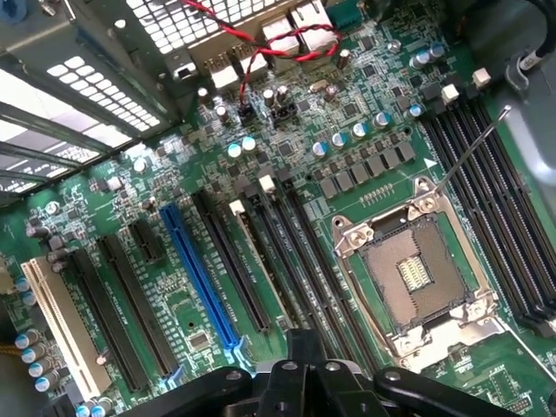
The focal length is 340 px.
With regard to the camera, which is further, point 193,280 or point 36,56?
point 193,280

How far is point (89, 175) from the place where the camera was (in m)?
0.21

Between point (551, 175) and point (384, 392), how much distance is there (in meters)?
0.18

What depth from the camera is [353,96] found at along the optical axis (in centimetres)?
20.8

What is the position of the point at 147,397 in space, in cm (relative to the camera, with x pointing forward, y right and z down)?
(20.5, -7.9, 11.2)

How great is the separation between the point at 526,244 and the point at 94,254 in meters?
0.26

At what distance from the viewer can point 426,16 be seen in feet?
0.68

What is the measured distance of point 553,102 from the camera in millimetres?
178

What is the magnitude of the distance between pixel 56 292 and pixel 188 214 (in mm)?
86

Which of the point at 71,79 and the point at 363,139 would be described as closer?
the point at 71,79

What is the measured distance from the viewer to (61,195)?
8.09 inches

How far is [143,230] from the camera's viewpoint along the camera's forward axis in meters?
0.20

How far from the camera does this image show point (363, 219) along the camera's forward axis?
0.21 m

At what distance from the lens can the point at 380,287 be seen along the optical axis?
0.673 feet

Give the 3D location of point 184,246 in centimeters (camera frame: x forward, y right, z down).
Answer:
(19.8, -5.4, 2.0)

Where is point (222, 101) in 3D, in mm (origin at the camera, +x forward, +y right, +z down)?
(206, -33, -67)

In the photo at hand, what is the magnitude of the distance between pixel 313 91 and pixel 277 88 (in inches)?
0.94

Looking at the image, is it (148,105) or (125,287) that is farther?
(125,287)

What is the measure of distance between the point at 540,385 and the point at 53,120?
30.2cm

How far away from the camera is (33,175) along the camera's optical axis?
186 millimetres

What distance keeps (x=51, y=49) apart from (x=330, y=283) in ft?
0.55

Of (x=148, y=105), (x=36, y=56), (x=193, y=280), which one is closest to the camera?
(x=36, y=56)

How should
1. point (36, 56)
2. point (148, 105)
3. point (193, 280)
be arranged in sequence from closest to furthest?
1. point (36, 56)
2. point (148, 105)
3. point (193, 280)
